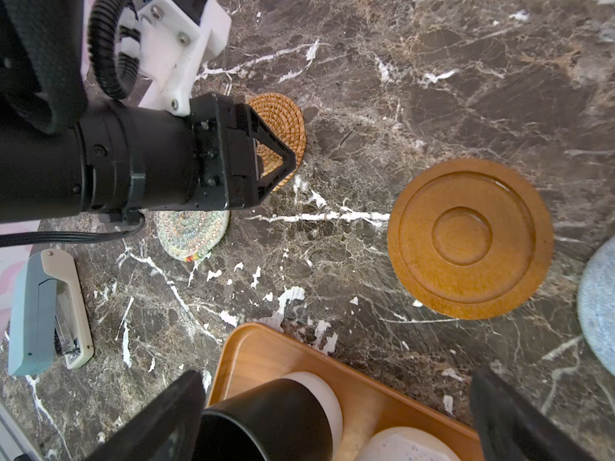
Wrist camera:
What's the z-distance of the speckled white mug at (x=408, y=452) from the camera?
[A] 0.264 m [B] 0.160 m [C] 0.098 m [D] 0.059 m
[B] 0.160 m
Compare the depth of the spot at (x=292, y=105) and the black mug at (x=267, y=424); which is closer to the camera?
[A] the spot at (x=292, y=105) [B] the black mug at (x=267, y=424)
[B] the black mug at (x=267, y=424)
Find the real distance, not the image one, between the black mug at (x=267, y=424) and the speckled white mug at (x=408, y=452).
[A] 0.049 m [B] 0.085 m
[B] 0.085 m
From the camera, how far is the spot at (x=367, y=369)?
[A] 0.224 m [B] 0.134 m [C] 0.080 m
[A] 0.224 m
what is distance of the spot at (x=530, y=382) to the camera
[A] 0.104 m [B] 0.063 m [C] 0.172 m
[C] 0.172 m
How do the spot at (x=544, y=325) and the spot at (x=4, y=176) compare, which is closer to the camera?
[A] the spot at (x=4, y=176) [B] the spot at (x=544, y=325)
[A] the spot at (x=4, y=176)
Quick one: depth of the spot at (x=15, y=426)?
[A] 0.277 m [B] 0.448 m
[B] 0.448 m
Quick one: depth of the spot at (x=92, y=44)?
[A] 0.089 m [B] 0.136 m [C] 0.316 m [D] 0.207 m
[B] 0.136 m
